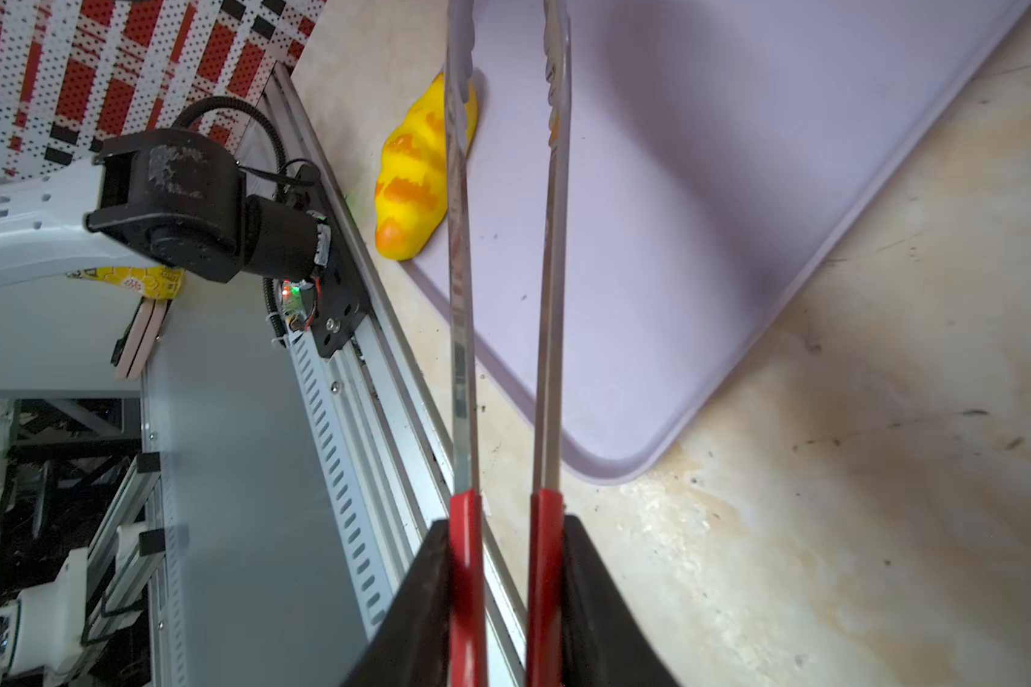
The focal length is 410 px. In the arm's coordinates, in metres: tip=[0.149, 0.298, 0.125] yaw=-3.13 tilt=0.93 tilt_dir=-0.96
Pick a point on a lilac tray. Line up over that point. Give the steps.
Lilac tray: pixel (766, 82)
Spot straight below the gripper: (655, 494)
Offset right in the image ≈ 0.067 m
Offset up in the image ≈ 0.160 m
Image right, in the arm's axes = (cos(yaw), sin(yaw)) = (cos(-3.13), sin(-3.13)) = (-1.000, -0.012)
Image up, in the arm's axes = (-sin(yaw), cos(yaw)) = (0.012, -1.000)
Move = offset right · image right + offset up · image up = 0.067 · (-1.000, -0.012) + 0.160 · (0.012, -1.000) = (-0.065, -0.161) m
Target = tip + move = (0.149, 0.298) + (-0.065, -0.161) = (0.084, 0.137) m
Distance to move = √((-0.065)² + (-0.161)²) = 0.174 m
Lined up before the move (within 0.02 m)? 0.174 ≥ 0.02, so no
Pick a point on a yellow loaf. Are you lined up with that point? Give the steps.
Yellow loaf: pixel (410, 183)
Spot straight below the gripper: (655, 494)
Offset right in the image ≈ -0.126 m
Offset up in the image ≈ 0.172 m
Image right, in the arm's axes = (cos(yaw), sin(yaw)) = (cos(-3.13), sin(-3.13)) = (-1.000, -0.012)
Image up, in the arm's axes = (-sin(yaw), cos(yaw)) = (0.012, -1.000)
Move = offset right · image right + offset up · image up = -0.126 · (-1.000, -0.012) + 0.172 · (0.012, -1.000) = (0.128, -0.170) m
Target = tip + move = (0.149, 0.298) + (0.128, -0.170) = (0.277, 0.128) m
Distance to move = √(0.128² + (-0.170)²) = 0.213 m
Lined up (within 0.02 m)? 0.213 ≥ 0.02, so no
